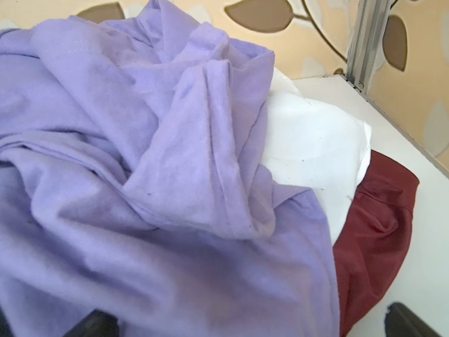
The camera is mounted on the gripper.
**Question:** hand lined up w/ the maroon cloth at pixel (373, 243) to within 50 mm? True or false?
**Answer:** false

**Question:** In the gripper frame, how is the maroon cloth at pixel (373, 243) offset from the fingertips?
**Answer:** 100 mm to the right, 62 mm down, 103 mm forward

